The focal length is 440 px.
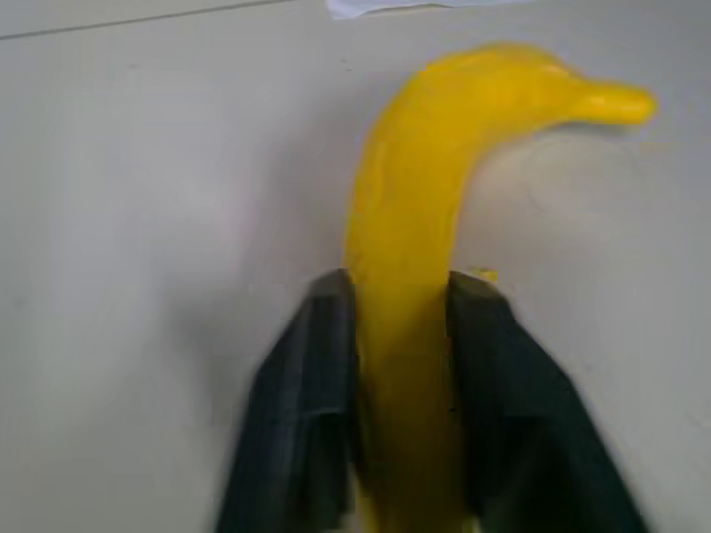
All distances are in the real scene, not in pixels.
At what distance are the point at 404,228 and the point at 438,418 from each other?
0.122 feet

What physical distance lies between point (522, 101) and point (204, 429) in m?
0.116

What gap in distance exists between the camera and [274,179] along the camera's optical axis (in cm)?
13.4

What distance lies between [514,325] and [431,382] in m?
0.017

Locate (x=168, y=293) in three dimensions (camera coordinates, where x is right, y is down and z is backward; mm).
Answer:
(-47, 7, -112)

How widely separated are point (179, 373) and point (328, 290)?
0.048m

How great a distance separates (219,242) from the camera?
121 mm

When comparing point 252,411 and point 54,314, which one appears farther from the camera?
point 54,314

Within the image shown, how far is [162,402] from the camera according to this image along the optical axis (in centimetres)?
9.7

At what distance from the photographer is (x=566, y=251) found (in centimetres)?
12.0

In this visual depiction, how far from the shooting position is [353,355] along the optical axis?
67mm

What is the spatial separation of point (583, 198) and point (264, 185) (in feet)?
0.318

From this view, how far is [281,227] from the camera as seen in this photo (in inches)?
4.88

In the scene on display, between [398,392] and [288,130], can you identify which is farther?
[288,130]

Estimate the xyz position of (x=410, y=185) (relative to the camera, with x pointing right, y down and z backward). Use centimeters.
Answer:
(1.3, -1.7, -9.4)

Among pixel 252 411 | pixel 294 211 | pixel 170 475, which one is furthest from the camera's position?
pixel 294 211

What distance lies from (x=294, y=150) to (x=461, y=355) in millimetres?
94

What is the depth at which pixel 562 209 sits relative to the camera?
12.9cm

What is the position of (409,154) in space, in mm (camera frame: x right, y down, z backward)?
(13, -25, -98)

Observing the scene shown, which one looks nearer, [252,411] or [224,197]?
[252,411]

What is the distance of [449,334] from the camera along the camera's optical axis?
0.251ft

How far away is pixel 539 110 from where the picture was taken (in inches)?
4.97

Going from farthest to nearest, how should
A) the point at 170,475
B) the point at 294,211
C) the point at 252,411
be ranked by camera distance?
the point at 294,211, the point at 170,475, the point at 252,411
